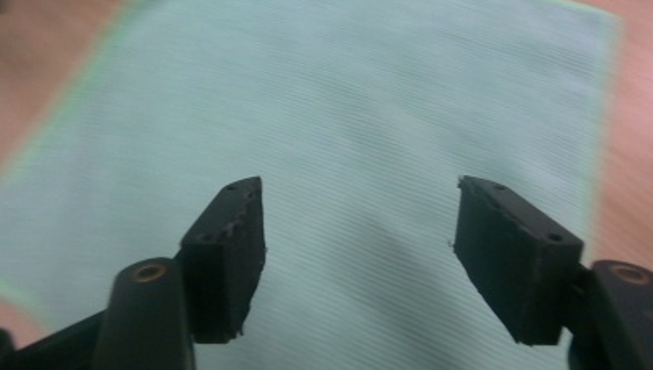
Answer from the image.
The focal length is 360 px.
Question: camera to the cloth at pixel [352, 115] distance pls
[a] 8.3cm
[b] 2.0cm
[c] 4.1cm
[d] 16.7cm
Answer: d

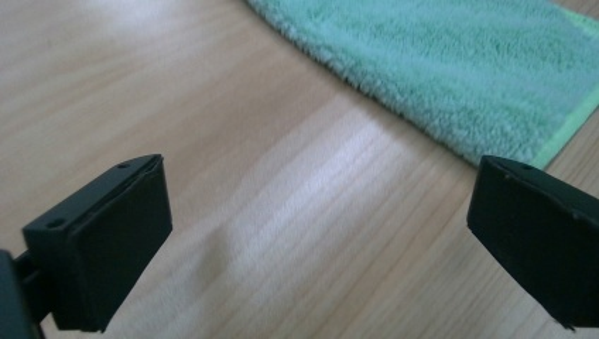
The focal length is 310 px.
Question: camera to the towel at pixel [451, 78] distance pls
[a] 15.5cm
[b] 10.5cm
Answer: a

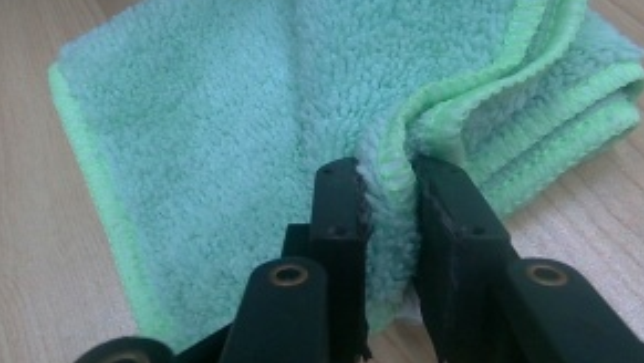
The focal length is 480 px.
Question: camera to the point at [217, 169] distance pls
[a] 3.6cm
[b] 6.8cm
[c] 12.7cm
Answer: c

